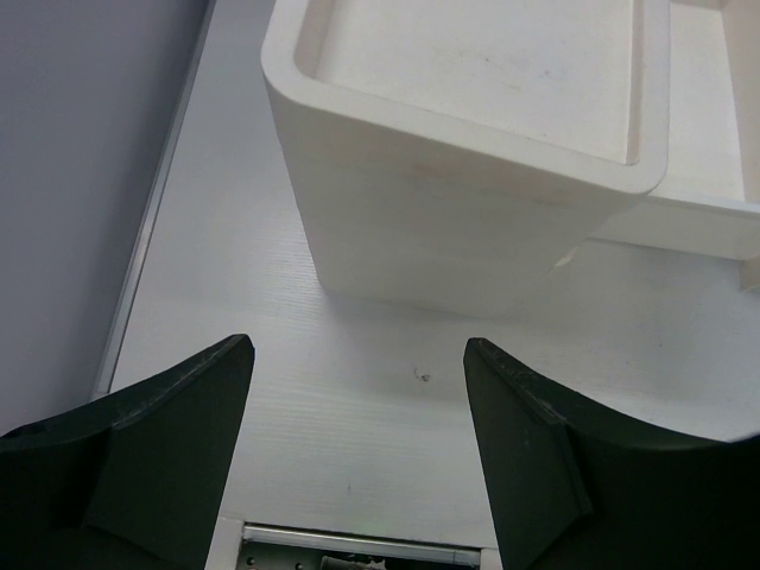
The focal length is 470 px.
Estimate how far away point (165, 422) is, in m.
0.088
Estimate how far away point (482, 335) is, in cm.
43.8
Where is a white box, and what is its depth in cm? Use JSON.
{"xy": [463, 137], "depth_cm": 20.1}
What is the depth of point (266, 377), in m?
0.420
